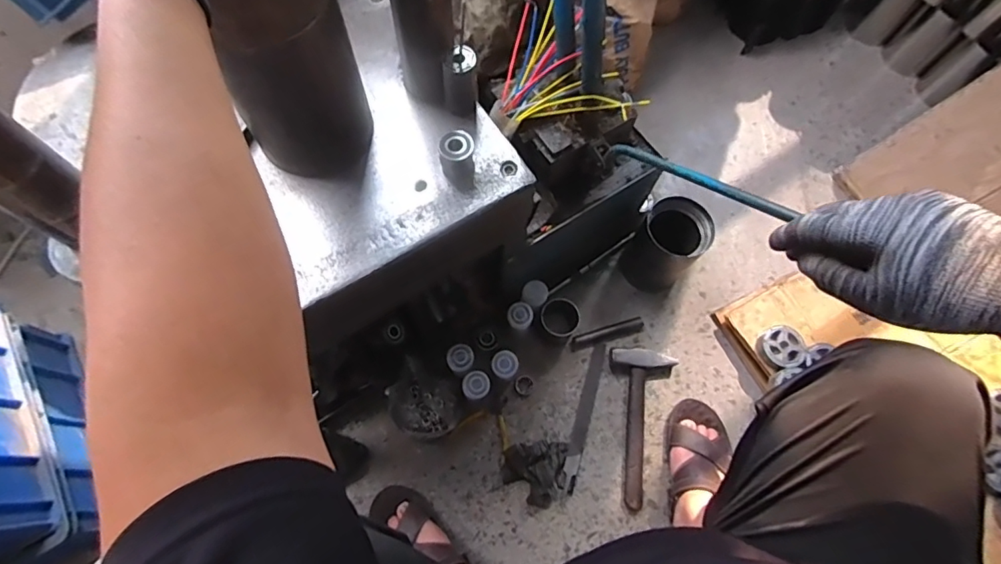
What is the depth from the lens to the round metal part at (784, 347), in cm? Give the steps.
Opposite edges: (754, 348), (807, 348)
Physical size across the view ≈ 9.6 cm
Size in the image = 807 − 754 = 53 px
Focal length ≈ 500 px
Distance = focal length × physical size / size in the image = 500 × 9.6 / 53 = 90.6 cm
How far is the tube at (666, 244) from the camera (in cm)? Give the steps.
Opposite edges: (701, 205), (629, 283)
Physical size across the view ≈ 20.0 cm
Size in the image = √((701 − 629)² + (283 − 205)²) = 106 px
Distance = focal length × physical size / size in the image = 500 × 20.0 / 106 = 94.3 cm
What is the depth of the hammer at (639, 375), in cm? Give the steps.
Opposite edges: (665, 354), (627, 509)
Physical size across the view ≈ 28.2 cm
Size in the image = √((665 − 627)² + (509 − 354)²) = 160 px
Distance = focal length × physical size / size in the image = 500 × 28.2 / 160 = 88.1 cm
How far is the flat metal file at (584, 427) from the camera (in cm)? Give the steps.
Opposite edges: (600, 343), (565, 491)
Physical size across the view ≈ 27.6 cm
Size in the image = √((600 − 565)² + (491 − 343)²) = 152 px
Distance = focal length × physical size / size in the image = 500 × 27.6 / 152 = 90.8 cm
